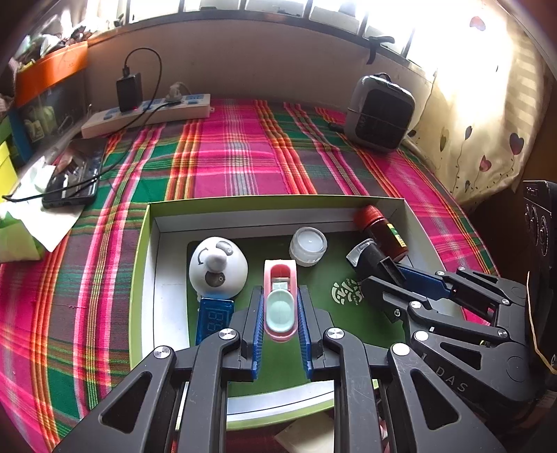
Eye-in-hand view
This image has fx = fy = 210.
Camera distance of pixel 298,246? Approximately 15.8cm
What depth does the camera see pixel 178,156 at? Approximately 22.6cm
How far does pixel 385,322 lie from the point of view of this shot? Approximately 15.0cm
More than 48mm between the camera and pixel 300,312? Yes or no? Yes
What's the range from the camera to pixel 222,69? Approximately 35.5cm
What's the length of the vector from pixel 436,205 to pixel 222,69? Approximately 50.4cm
